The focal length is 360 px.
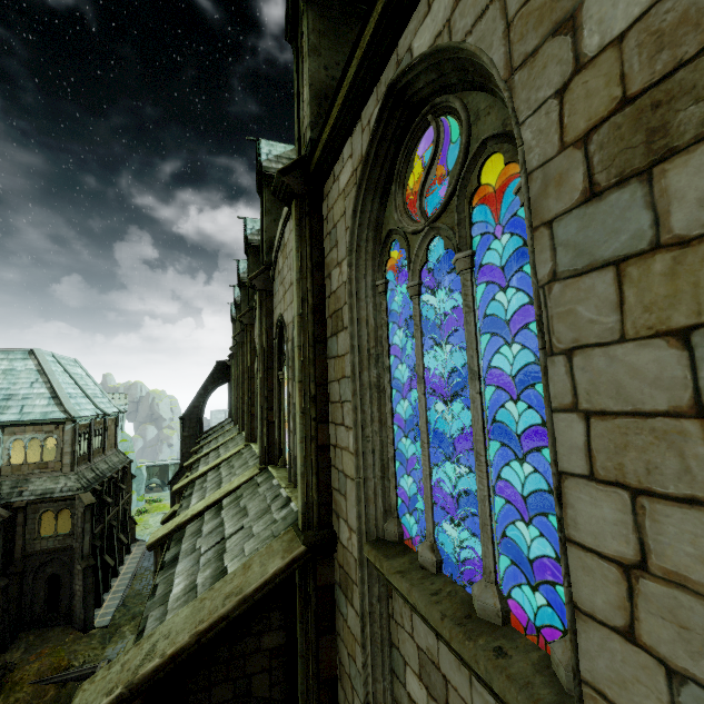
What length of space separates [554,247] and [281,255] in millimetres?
9363

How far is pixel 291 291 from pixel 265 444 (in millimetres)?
5164

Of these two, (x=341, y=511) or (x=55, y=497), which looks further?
(x=55, y=497)

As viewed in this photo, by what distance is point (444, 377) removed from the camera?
628 cm

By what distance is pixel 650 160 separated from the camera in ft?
5.21

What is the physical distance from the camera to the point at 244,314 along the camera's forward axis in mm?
17376

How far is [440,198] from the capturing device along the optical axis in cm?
561

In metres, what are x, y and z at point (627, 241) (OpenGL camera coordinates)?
(1.31, 0.52, -1.68)

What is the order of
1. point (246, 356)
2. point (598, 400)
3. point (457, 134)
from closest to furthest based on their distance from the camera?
point (598, 400) < point (457, 134) < point (246, 356)

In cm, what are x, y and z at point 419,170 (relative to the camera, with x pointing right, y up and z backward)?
(94, 251, -491)

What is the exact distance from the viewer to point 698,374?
1.43 m

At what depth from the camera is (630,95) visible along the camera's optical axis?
166 centimetres

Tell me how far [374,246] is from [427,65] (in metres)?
2.16

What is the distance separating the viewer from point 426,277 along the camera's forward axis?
584cm

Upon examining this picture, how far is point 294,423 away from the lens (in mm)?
8652

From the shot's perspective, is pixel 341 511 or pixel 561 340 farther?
pixel 341 511

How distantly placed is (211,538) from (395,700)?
517 centimetres

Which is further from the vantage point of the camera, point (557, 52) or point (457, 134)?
point (457, 134)

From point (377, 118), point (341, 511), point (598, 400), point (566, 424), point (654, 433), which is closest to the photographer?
point (654, 433)

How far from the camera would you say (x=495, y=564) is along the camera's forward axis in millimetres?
3060

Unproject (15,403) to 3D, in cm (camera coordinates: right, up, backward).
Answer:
(-2575, -390, -2727)

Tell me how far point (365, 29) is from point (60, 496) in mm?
33475

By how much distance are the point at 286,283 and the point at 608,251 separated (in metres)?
8.73
